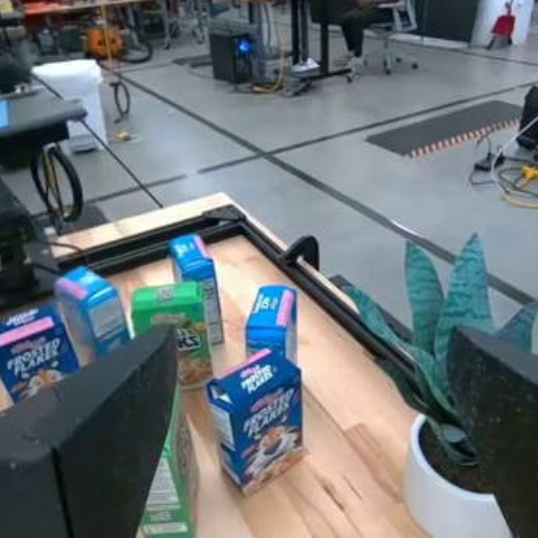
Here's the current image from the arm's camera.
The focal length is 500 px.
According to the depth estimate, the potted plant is thirty-nine centimetres from the camera.
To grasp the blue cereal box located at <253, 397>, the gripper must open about eight centimetres.
